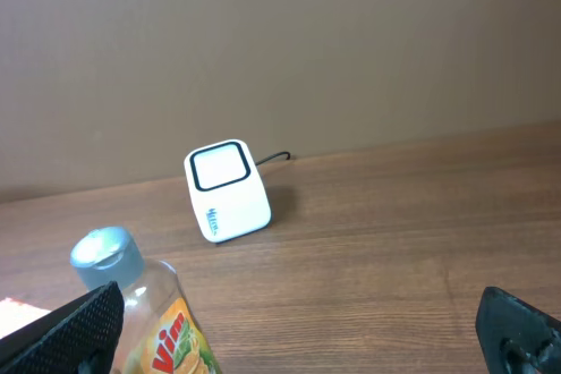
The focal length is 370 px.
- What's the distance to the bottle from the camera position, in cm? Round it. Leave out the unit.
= 21
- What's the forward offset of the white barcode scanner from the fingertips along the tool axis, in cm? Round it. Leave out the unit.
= 32
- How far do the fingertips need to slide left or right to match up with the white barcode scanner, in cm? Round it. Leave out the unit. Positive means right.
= -9
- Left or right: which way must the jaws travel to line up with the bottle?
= left
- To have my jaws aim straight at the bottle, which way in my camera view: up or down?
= down
